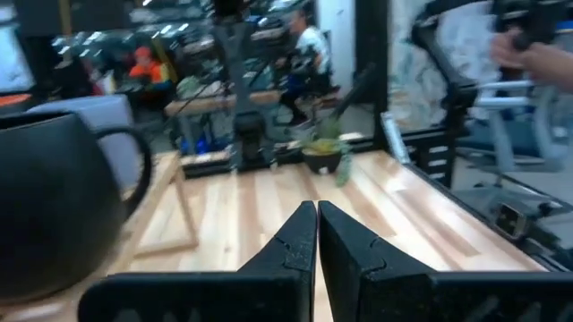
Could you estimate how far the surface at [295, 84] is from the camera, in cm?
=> 271.1 centimeters.
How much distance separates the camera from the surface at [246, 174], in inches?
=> 30.6 inches.
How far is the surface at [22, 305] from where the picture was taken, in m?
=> 0.177 meters.
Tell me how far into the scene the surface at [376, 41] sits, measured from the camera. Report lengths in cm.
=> 75.2 centimeters.
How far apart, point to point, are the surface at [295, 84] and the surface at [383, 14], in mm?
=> 2028 millimeters.
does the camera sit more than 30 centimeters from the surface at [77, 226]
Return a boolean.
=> False
